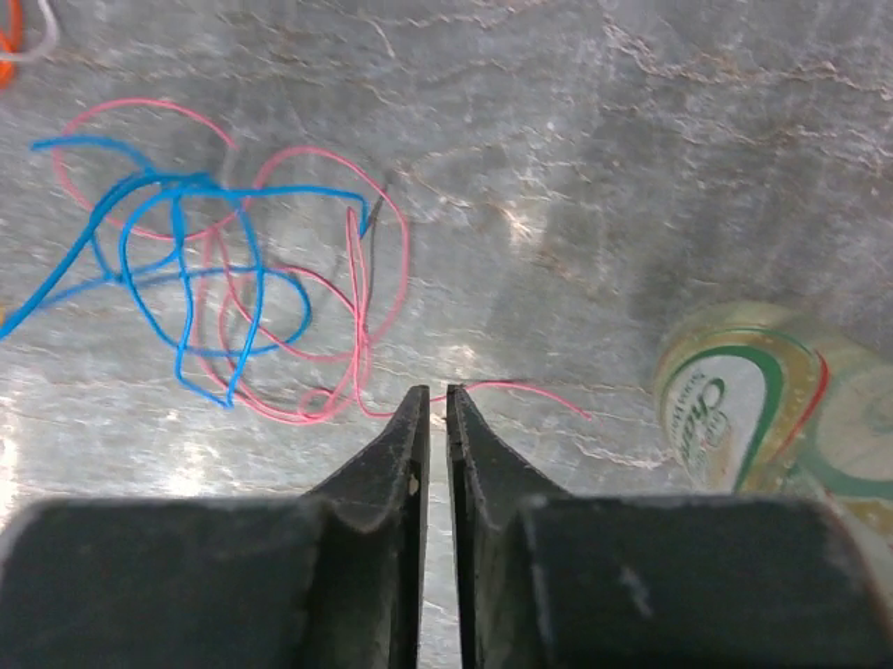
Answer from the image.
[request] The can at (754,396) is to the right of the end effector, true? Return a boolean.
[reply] True
